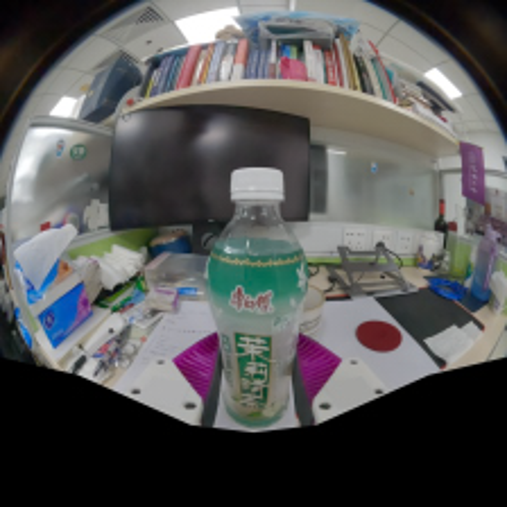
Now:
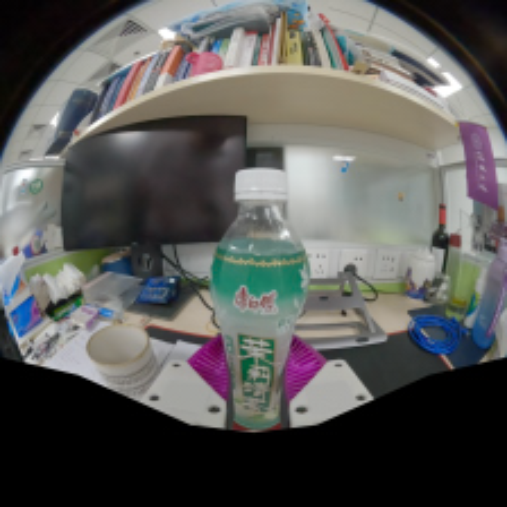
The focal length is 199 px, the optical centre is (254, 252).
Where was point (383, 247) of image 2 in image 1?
[400, 230]
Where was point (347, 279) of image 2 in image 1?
[381, 251]
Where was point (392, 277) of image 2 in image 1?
[407, 253]
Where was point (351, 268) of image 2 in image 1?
[382, 244]
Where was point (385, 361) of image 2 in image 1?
[422, 301]
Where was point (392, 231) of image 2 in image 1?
[405, 218]
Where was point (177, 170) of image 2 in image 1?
[254, 156]
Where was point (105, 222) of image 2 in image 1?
[172, 200]
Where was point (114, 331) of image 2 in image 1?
hidden
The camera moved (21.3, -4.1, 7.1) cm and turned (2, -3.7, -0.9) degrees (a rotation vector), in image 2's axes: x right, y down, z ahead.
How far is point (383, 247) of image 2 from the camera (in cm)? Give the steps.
Same point in image 1: (400, 230)
Lens distortion: too large to triangulate
Estimated depth: about 47.4 cm
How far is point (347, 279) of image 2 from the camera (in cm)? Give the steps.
Same point in image 1: (381, 251)
Lens distortion: too large to triangulate
Estimated depth: about 44.0 cm
